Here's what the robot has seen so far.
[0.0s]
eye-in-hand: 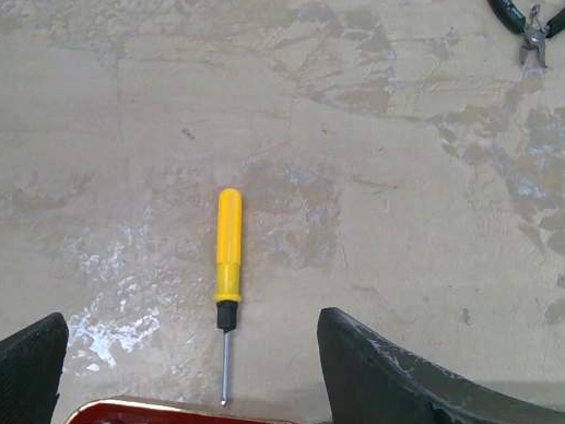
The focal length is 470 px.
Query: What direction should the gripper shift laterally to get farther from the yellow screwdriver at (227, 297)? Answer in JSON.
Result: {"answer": "left"}
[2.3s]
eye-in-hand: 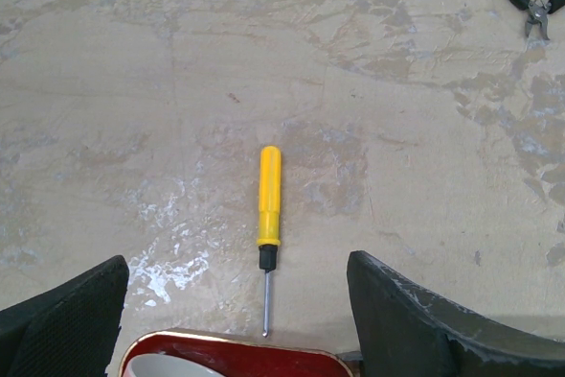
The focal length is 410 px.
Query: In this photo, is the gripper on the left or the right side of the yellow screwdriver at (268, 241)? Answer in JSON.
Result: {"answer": "left"}
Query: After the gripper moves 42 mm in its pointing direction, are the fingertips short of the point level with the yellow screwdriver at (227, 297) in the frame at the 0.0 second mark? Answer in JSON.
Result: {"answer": true}
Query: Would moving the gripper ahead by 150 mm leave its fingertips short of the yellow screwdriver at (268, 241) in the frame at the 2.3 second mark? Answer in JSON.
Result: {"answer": false}
